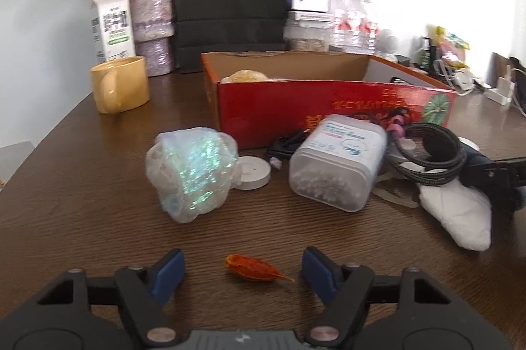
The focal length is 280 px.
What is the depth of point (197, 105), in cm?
41.0
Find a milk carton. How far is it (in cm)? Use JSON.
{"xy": [111, 21], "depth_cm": 46.7}
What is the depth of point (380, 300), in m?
0.09
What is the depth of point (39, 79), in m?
0.63
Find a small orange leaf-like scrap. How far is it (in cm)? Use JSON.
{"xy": [250, 268], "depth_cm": 15.1}
